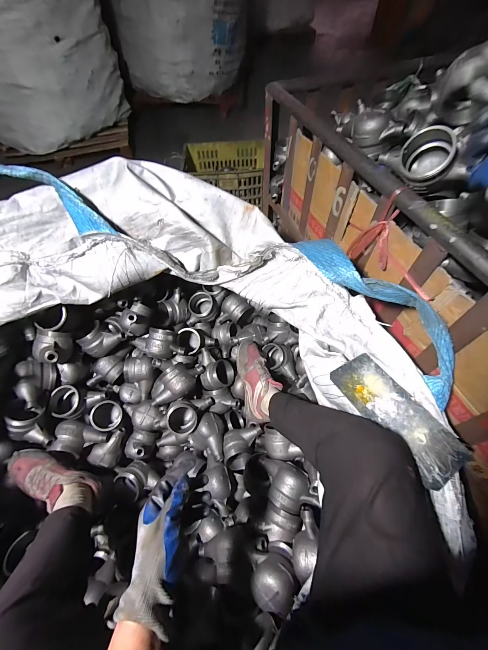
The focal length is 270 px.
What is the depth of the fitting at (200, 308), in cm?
86.2
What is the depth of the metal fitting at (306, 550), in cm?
49.2
